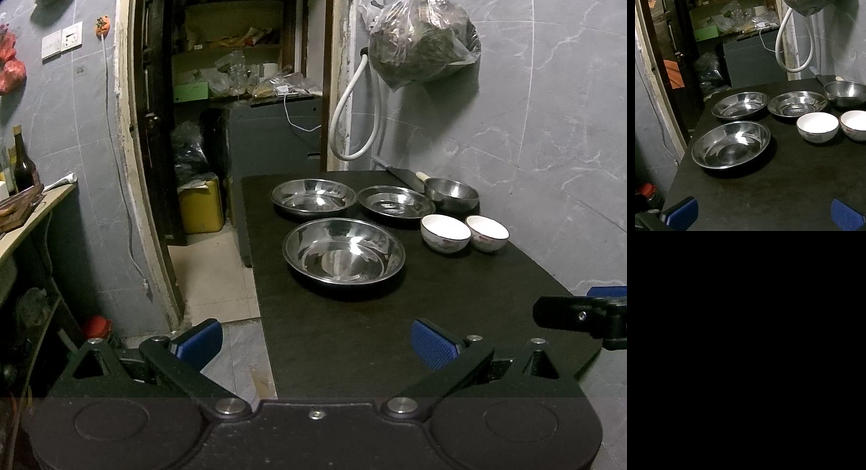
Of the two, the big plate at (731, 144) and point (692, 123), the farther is point (692, 123).
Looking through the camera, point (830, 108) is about 53.7 centimeters away.
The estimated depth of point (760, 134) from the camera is 44.8 centimeters.
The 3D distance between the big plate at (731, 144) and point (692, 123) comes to 160.8 centimeters.
